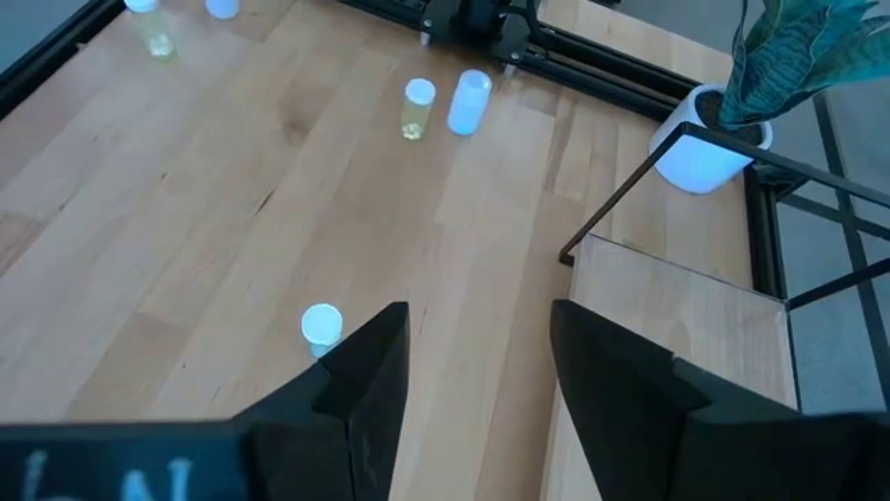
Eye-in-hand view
(1) Is the list [the white-capped medicine bottle at (x=474, y=84), the round cap at (x=323, y=319)] already sorted by image x from smallest to largest, with x growing rightward?
Solution: no
(2) If a divider is placed between the round cap at (x=323, y=319) and the white-capped medicine bottle at (x=474, y=84), on which side of it in the image does the round cap at (x=323, y=319) end up, right or left?
Solution: left
